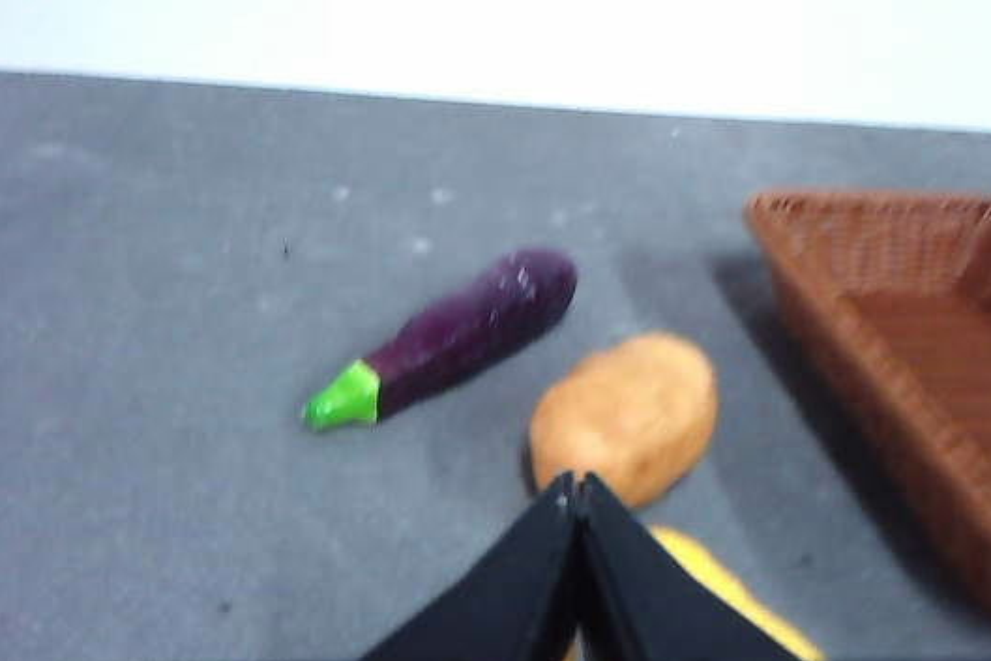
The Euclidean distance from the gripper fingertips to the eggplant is 27.5 centimeters.
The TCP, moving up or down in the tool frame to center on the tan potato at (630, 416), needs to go 7.2 centimeters down.
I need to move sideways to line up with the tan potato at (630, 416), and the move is 2.1 centimeters to the right.
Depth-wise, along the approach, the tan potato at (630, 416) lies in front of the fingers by 17.5 centimeters.
